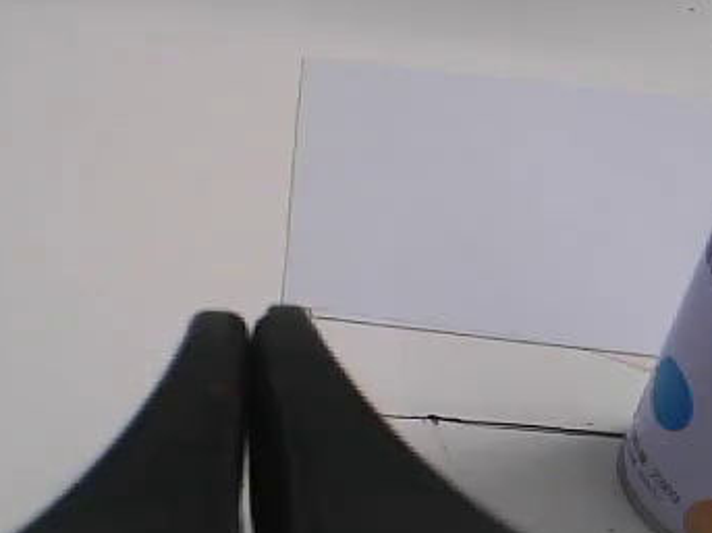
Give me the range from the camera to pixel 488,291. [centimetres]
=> 42.9 cm.
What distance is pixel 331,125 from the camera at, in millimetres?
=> 513 mm.
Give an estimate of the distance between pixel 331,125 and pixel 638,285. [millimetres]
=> 164 mm.
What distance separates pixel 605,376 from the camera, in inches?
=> 15.8 in.
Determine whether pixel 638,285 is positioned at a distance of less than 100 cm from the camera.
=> Yes.
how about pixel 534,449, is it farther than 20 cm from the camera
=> Yes.
